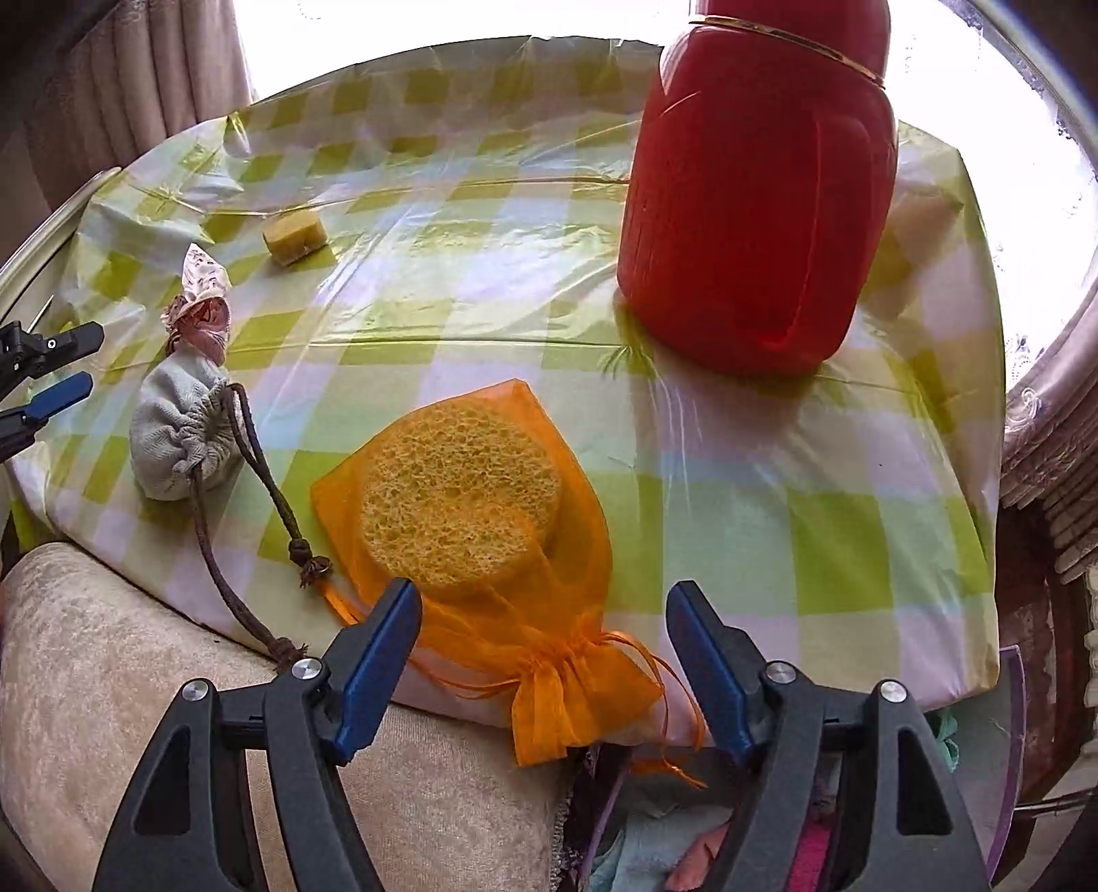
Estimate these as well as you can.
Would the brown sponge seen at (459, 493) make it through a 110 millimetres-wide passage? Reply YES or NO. YES
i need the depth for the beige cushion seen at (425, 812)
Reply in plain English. Estimated at 94 millimetres.
